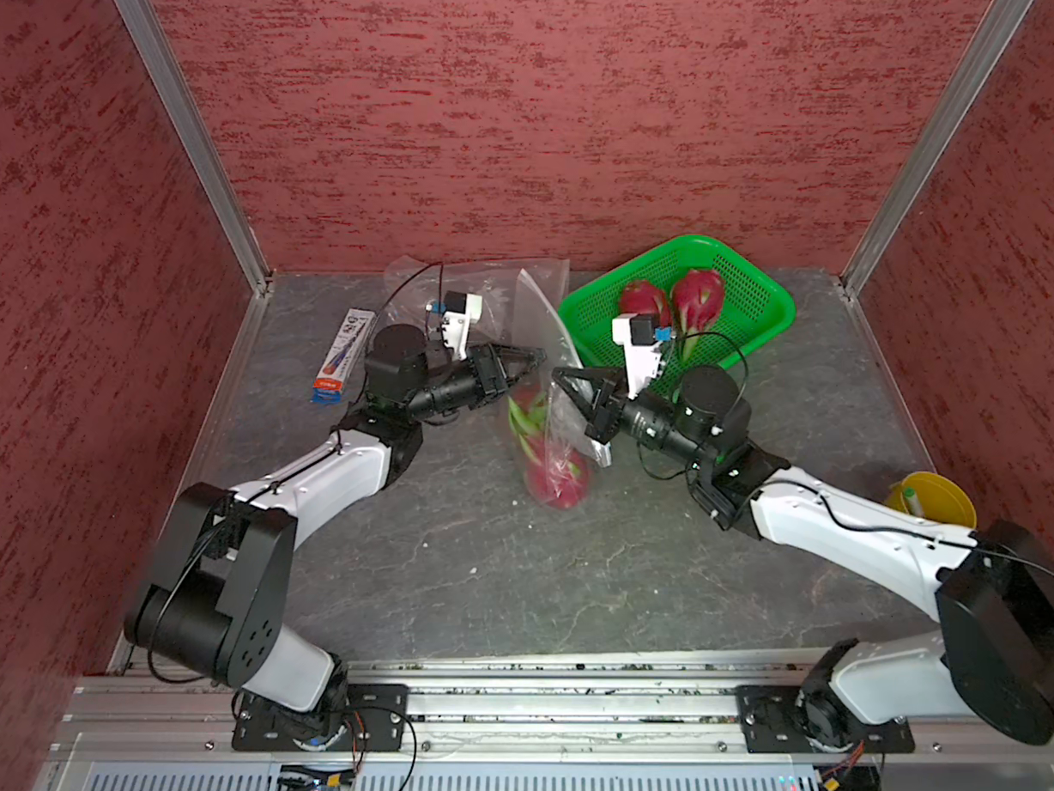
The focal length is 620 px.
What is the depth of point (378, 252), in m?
1.229
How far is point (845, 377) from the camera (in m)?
1.092
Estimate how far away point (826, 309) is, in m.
1.207
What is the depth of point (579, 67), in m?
0.921
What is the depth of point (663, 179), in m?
1.085
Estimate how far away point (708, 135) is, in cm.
101.8
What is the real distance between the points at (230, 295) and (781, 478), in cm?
101.2
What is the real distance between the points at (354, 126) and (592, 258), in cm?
49.9
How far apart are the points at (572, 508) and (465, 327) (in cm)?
31.3
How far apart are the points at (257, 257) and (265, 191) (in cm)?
15.5
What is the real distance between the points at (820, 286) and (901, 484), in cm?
50.3
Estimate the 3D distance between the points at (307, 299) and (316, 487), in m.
0.736
